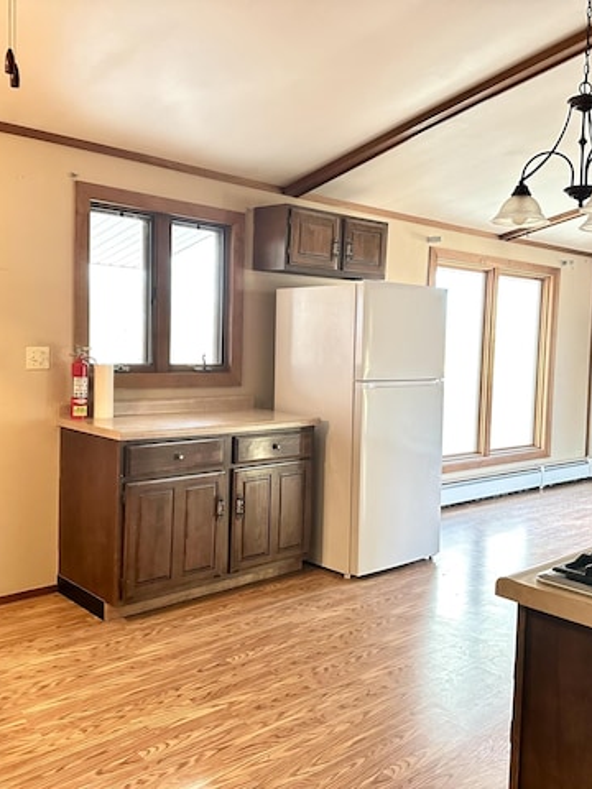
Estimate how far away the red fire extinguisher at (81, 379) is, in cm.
368.0
